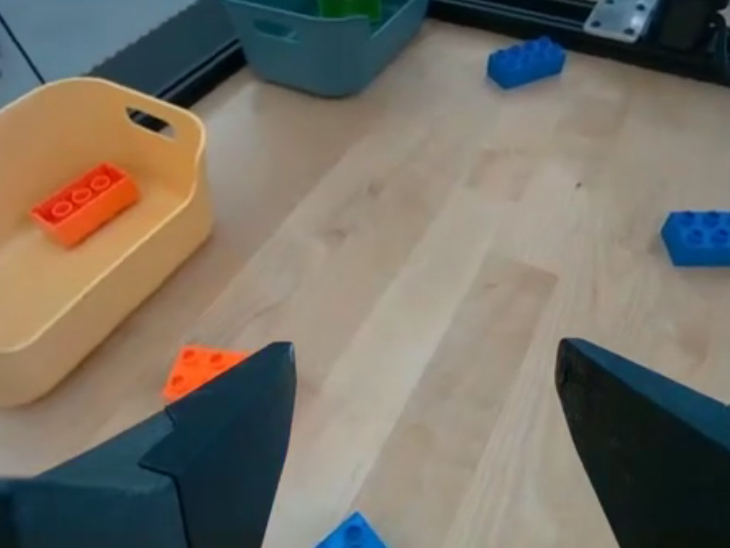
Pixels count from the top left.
Find an orange-red block. Give the pixel, then the depth in centimetres. 82,205, 37 cm
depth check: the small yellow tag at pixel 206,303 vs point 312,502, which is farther can't see any small yellow tag
